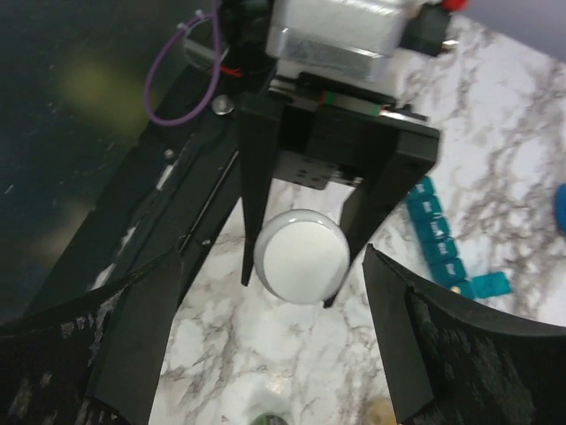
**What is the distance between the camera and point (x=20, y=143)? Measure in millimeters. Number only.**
455

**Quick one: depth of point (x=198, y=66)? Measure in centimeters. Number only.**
50.1

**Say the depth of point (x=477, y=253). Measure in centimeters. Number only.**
47.1

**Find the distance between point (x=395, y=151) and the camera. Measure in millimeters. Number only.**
157

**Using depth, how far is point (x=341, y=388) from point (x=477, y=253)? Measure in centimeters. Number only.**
25.5

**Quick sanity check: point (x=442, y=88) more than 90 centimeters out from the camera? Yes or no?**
no

